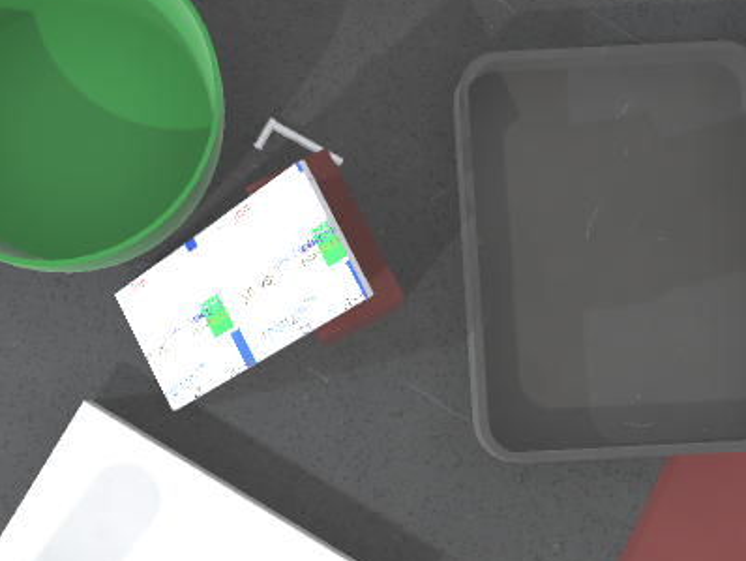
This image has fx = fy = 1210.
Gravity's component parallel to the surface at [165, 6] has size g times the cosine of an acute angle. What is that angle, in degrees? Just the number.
6

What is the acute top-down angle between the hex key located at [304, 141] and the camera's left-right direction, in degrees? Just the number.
29

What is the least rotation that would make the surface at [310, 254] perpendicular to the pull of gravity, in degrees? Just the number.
41

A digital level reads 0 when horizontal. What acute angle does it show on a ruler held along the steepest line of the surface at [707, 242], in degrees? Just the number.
0

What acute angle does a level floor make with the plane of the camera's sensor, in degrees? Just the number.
7

